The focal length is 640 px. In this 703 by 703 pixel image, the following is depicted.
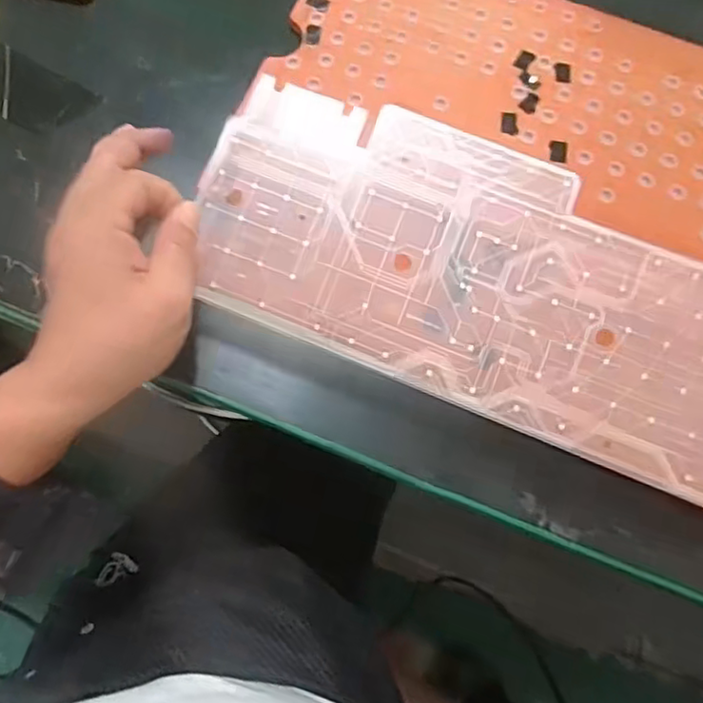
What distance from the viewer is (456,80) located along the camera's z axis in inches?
15.54

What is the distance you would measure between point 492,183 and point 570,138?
0.098 metres

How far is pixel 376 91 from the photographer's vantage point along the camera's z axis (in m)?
0.387

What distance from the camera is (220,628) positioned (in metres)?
0.408

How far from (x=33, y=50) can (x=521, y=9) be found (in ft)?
1.050

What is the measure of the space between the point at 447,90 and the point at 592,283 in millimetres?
152

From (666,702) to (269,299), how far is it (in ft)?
3.129

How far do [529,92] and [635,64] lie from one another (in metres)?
0.071

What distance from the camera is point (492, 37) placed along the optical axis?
405 millimetres

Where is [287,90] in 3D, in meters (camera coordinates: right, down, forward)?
(-0.034, -0.139, 0.324)

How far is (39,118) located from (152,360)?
19.6cm

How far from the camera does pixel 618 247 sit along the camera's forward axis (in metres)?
0.335

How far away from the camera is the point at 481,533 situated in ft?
3.838

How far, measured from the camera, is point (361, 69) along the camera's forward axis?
389mm

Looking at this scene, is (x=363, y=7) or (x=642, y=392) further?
(x=363, y=7)

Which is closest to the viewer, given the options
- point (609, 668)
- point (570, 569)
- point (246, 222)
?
point (246, 222)

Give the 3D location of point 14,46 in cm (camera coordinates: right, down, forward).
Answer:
(-22.1, -20.1, 37.8)

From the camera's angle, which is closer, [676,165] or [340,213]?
[340,213]

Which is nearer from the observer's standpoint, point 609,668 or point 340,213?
point 340,213

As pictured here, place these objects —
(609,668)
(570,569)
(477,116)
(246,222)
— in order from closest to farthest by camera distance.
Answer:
(246,222) < (477,116) < (609,668) < (570,569)

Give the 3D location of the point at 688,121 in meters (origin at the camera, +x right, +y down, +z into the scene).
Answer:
(0.203, -0.143, 0.404)

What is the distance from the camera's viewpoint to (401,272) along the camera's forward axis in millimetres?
329

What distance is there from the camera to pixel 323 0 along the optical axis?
39.8 centimetres
